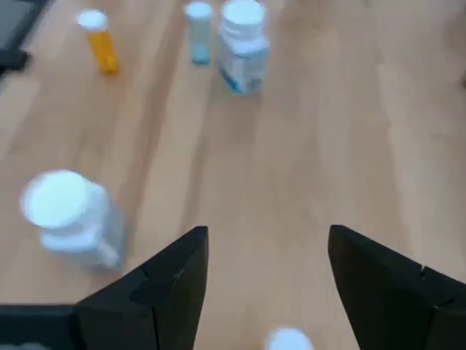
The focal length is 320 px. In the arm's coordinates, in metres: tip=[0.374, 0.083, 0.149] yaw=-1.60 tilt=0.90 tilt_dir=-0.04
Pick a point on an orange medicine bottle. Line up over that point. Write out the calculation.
Orange medicine bottle: pixel (91, 18)
Where the gripper would land: (248, 312)
Gap right in the image ≈ -0.150 m
Gap up in the image ≈ 0.254 m
Image right, in the arm's axes = (cos(yaw), sin(yaw)) = (cos(-1.60), sin(-1.60)) = (-0.029, -1.000)
Image up, in the arm's axes = (-sin(yaw), cos(yaw)) = (1.000, -0.029)
Move = gap right × image right + gap up × image up = -0.150 × (-0.029, -1.000) + 0.254 × (1.000, -0.029) = (0.258, 0.143) m
Target = tip + move = (0.374, 0.083) + (0.258, 0.143) = (0.632, 0.226) m
Length of the move = √(0.258² + 0.143²) = 0.295 m
Lined up already (within 0.02 m)? 0.295 ≥ 0.02, so no
